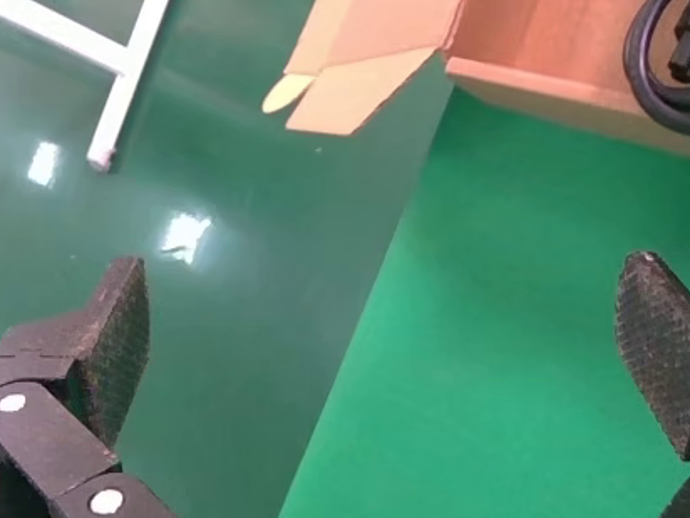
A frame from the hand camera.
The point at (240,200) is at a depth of 58.6 inches.
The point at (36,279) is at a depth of 68.8 inches.
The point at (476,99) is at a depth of 13.5 inches.
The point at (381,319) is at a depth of 14.0 inches.
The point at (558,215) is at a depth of 12.3 inches.
